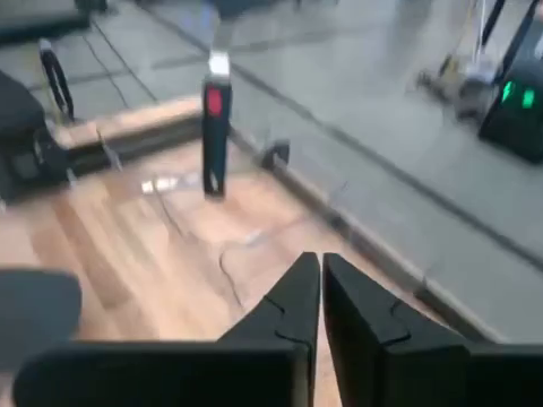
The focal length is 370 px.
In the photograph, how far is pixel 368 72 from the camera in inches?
134.98

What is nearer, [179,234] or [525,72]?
[179,234]

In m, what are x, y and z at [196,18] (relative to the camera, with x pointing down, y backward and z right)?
(-1.997, -4.006, -0.808)

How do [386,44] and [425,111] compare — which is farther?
[386,44]

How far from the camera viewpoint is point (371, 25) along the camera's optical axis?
4.44m

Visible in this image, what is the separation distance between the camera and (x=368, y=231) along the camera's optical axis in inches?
23.01

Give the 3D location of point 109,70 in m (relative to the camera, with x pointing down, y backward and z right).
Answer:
(-1.024, -2.882, -1.247)

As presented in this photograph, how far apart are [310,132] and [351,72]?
1.20 metres

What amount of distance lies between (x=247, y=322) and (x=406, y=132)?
2830 millimetres

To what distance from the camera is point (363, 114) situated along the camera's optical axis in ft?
9.24

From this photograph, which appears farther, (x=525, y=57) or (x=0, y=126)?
(x=525, y=57)

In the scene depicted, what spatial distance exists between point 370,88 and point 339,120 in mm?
688

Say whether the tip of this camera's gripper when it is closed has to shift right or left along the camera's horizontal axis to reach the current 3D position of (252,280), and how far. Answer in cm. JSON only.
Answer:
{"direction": "left", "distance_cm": 4.1}

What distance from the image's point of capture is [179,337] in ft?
1.51

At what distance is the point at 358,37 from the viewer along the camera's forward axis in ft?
13.45

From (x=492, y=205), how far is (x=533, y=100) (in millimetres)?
845

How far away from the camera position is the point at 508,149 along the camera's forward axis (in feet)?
8.30

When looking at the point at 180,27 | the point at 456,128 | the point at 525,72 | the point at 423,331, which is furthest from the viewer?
the point at 180,27

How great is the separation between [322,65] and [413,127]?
47.04 inches

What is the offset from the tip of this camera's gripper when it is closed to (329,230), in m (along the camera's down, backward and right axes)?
(0.026, -0.511, 0.084)

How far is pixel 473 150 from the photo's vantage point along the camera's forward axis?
2.55 m

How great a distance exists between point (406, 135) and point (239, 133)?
7.125 ft

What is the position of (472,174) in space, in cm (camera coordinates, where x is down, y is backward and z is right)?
(-18.7, -233.1, 130.4)

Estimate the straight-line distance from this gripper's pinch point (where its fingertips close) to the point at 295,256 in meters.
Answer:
0.47

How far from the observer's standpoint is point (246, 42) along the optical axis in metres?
3.80

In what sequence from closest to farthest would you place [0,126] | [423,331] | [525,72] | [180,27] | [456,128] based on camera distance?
[423,331], [0,126], [525,72], [456,128], [180,27]

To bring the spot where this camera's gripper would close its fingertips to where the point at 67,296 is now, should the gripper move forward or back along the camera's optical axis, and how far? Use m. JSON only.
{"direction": "forward", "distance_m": 0.326}
